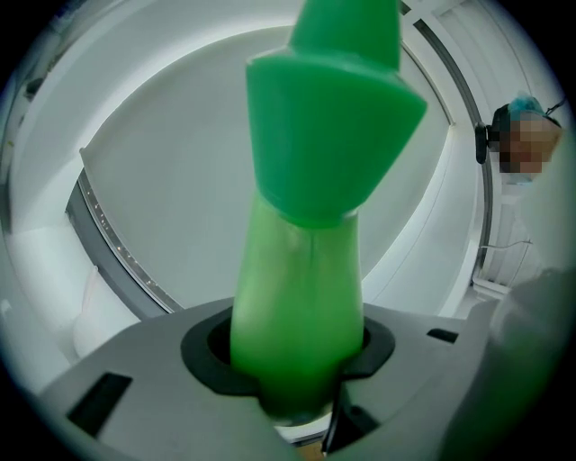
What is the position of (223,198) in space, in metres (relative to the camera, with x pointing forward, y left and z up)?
(0.241, 0.124, 0.059)

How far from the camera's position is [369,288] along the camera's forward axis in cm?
32.7

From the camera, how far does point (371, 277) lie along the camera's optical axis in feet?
1.128

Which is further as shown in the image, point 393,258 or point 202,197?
point 393,258

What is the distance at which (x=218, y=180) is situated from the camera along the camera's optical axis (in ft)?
0.764

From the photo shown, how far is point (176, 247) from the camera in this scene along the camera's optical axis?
9.16 inches

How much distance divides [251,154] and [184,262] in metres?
0.262

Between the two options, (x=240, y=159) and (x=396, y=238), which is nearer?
(x=240, y=159)

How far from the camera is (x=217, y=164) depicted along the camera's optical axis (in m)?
0.227

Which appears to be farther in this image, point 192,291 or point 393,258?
point 393,258

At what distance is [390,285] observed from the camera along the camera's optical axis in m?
0.296

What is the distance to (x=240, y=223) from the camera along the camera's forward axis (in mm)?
257

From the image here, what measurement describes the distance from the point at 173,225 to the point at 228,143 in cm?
19.4

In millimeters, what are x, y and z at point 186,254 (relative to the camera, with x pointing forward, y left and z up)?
(240, 210, -51)

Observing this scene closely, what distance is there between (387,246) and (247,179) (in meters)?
0.429

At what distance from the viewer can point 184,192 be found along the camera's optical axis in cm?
21.9

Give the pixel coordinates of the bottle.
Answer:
[301, 296]

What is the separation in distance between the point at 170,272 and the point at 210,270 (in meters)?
0.097
